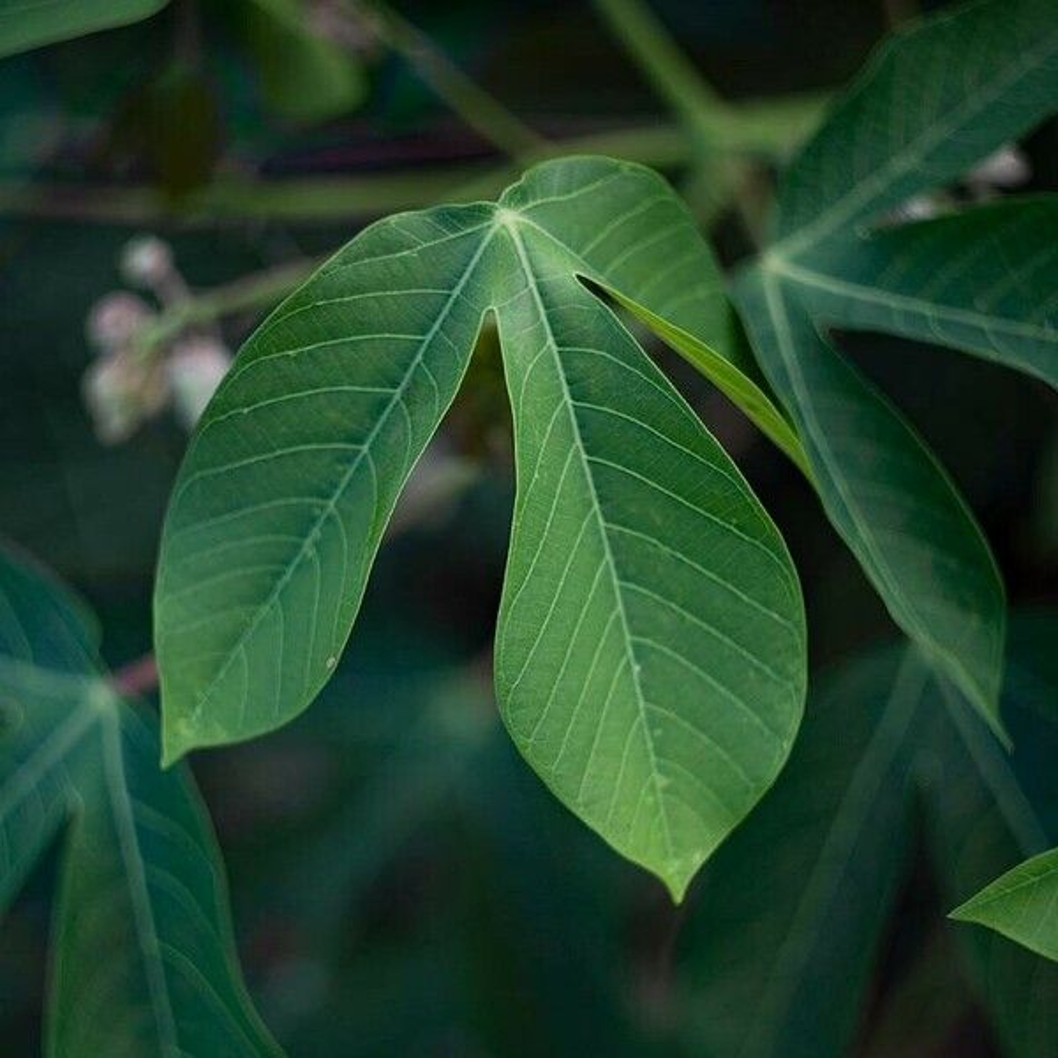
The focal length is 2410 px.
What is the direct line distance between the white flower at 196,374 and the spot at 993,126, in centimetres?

15.6 cm.

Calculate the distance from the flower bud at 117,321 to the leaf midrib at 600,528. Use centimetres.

15.5 cm.

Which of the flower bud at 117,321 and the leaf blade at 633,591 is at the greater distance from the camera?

The flower bud.

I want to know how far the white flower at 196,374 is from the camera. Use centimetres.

45.2 cm.

